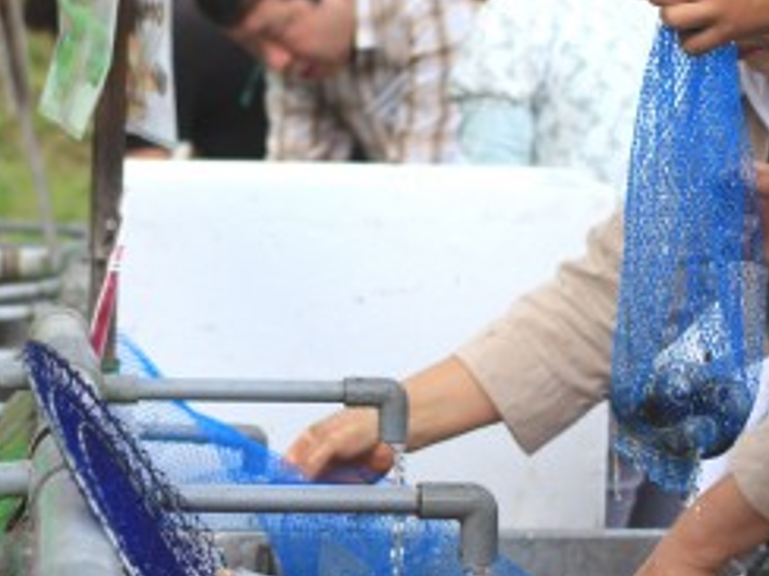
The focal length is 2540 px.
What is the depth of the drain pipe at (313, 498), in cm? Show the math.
Endpoints: (184, 491), (495, 558)
Actual size ≈ 34.0 cm
Size in the image = √((495 - 184)² + (558 - 491)²) = 318 px
Distance from the camera = focal length × actual size / size in the image = 2540 × 34.0 / 318 = 271.6 cm
